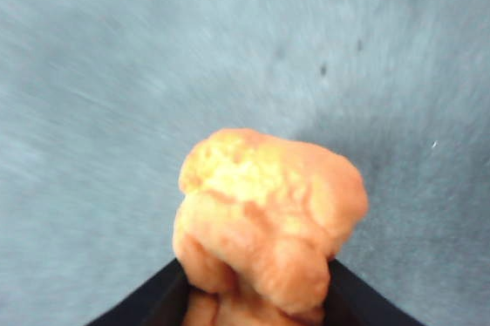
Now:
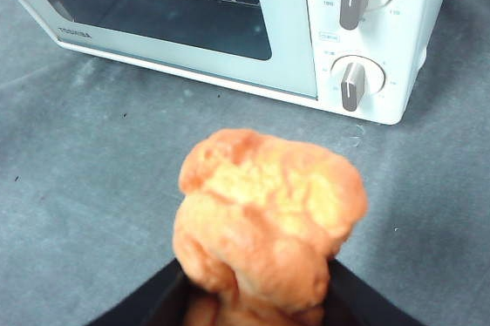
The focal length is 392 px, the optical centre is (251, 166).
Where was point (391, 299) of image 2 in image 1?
[423, 253]
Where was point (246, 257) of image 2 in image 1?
moved
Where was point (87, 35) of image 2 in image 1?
out of view
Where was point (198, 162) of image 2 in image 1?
moved
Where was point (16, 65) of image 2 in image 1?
out of view
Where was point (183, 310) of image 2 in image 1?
on the gripper
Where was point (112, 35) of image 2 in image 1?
out of view
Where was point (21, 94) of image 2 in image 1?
out of view
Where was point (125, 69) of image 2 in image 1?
out of view
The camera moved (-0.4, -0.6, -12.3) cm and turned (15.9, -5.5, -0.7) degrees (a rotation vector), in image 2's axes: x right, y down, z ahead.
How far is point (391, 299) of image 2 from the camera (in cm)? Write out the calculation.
Same point in image 1: (423, 253)
Lens distortion: small
With the camera's turn undone = (423, 253) rotated by (-15.9, 5.5, 0.7) degrees = (491, 389)
Shift in x = 491 - 391 = 100 px
Pixels from centre = 491 - 251 = 240 px
Depth = (focal length * move right - pixels from centre * move ahead) / shift = (392 * (-0.4) - 240 * (-12.3)) / 100 = (-156.8 - (-2952)) / 100 = 2795.2 / 100 = 28.0 cm
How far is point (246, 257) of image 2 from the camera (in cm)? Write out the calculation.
Same point in image 1: it moved, so can't triangulate
Depth ≈ 8.7 cm
